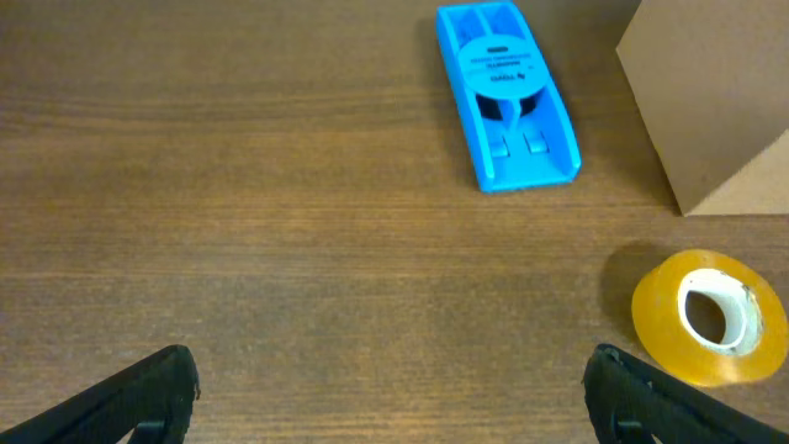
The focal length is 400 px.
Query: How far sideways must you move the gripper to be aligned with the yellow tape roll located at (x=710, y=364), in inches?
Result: 5.0 in right or so.
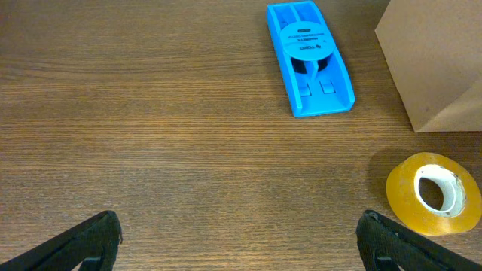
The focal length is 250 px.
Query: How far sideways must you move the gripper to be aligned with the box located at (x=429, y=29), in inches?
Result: 6.0 in right or so.
